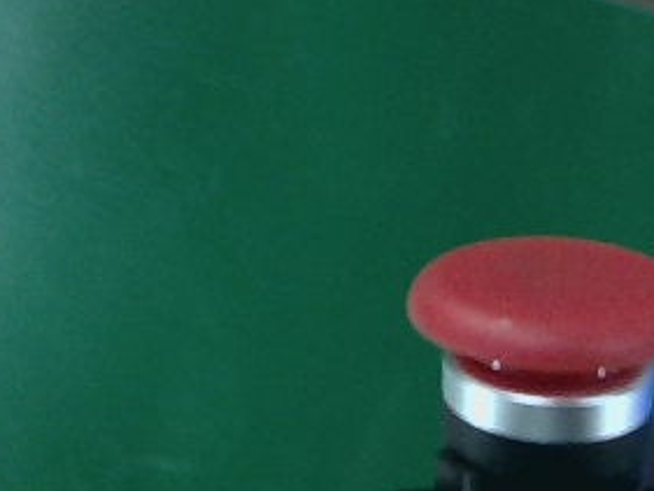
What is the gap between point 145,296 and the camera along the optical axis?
10.10 inches

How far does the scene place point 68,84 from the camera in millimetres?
245

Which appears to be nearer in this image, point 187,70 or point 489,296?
point 489,296

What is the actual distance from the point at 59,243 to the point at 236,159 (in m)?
0.045

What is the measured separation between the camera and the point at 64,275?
25.7 centimetres

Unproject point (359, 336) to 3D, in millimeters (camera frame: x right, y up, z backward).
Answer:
(8, -21, -254)

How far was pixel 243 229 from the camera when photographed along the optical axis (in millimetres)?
250

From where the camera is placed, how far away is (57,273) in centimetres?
25.7

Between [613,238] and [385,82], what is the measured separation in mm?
63

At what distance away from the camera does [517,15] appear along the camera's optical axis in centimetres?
23.0

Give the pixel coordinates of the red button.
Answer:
[552, 306]

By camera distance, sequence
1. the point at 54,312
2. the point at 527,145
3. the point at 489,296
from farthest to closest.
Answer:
the point at 54,312 > the point at 527,145 > the point at 489,296

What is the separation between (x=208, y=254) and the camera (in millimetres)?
253

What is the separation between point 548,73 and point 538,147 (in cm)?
1.7

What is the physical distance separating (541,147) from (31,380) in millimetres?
129

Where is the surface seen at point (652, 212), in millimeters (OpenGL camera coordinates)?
(74, 7, -240)

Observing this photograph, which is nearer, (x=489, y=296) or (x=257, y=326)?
(x=489, y=296)

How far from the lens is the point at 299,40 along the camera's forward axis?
0.237 meters
